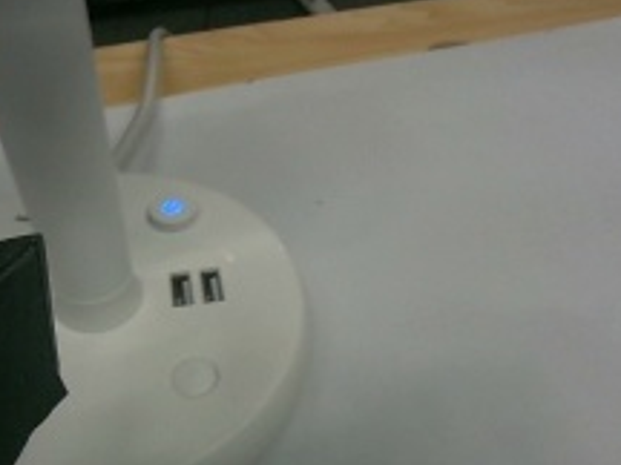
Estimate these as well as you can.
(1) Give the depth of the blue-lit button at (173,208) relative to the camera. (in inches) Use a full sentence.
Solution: The camera sees the blue-lit button at (173,208) at a depth of 8.0 in.
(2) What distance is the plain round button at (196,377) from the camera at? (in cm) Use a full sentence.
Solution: The plain round button at (196,377) is at a depth of 16.1 cm.
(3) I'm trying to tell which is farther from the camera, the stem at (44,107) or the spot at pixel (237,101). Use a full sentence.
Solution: Depth comparison of the stem at (44,107) and the spot at pixel (237,101): the farther is the spot at pixel (237,101).
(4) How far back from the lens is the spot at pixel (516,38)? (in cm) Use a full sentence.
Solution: From the viewpoint of this photo, the spot at pixel (516,38) is 37.4 cm away.
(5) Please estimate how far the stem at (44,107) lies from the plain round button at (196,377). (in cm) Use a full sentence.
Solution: The stem at (44,107) and the plain round button at (196,377) are 7.7 cm apart.
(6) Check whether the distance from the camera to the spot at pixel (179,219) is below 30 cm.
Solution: yes
